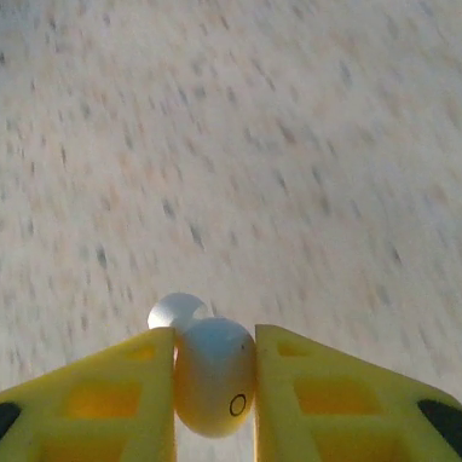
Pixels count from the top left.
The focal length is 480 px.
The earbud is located 0.010 m from the end effector's fingertips.
